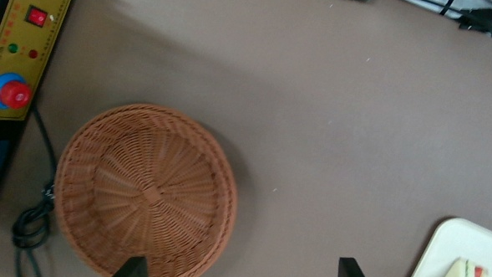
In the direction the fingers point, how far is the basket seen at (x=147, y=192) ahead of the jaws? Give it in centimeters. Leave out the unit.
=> 36.7
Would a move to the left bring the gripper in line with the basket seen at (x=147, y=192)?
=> yes
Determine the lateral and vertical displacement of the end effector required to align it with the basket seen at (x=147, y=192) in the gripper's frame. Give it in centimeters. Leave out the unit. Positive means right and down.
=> (-18.8, 6.6)
